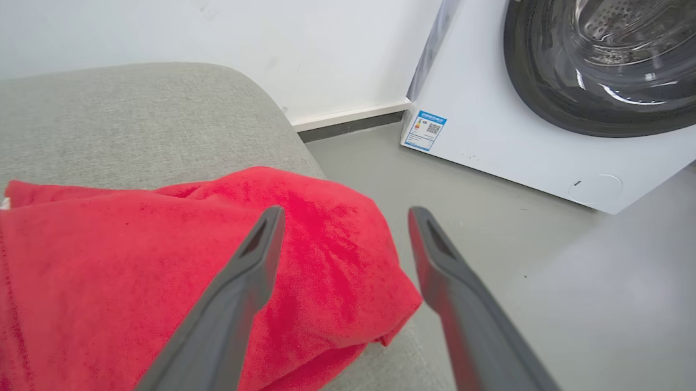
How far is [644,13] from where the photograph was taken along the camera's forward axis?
0.502 meters

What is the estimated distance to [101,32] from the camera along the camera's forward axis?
1.397ft

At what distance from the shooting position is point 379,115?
80.3 centimetres

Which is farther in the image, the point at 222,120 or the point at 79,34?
the point at 79,34

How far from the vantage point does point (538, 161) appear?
72.8 cm

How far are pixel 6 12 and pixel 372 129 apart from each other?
709 mm

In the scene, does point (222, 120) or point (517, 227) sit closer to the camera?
point (222, 120)

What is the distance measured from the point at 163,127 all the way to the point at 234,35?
12.92 inches

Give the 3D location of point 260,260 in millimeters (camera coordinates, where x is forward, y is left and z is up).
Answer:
(82, 23, -17)

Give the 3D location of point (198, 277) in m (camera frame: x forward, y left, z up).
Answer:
(0.146, 0.071, -0.039)

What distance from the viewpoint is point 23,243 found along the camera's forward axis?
0.131 metres

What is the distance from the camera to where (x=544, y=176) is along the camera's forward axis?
29.72 inches

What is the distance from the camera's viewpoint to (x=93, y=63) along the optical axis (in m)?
0.446

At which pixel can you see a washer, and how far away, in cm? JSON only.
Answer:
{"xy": [509, 132], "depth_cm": 69.0}

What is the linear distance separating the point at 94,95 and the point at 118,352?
25.6 cm

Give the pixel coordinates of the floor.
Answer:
(573,278)

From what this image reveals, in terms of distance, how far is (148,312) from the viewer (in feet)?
0.433

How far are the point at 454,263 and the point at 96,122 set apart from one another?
300mm

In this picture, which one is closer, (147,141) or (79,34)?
(147,141)
